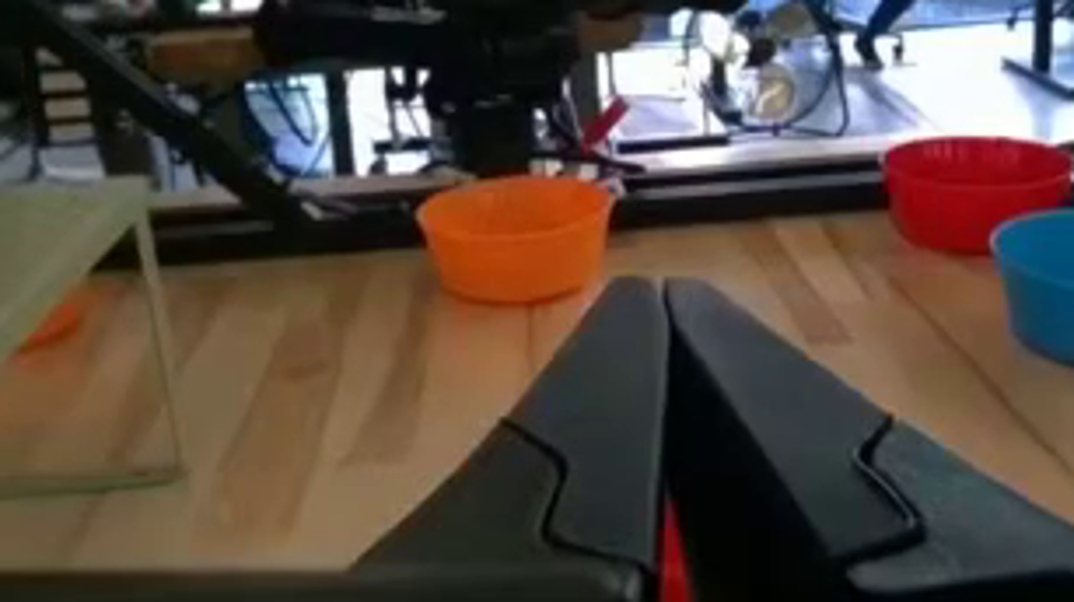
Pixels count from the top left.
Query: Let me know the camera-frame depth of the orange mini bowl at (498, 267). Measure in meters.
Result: 0.651
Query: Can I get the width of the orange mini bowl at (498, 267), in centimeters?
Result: 10.2
